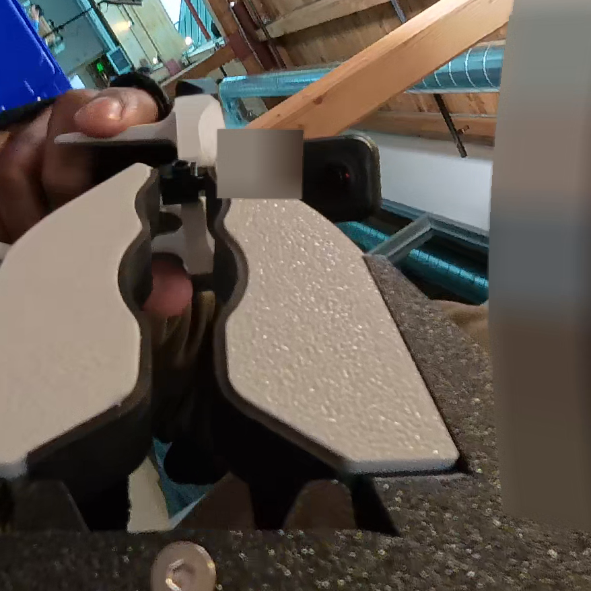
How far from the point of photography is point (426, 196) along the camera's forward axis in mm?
3784

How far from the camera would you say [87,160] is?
20.2 centimetres

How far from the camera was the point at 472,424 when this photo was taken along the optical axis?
0.077m

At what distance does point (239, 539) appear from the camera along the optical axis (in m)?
0.057
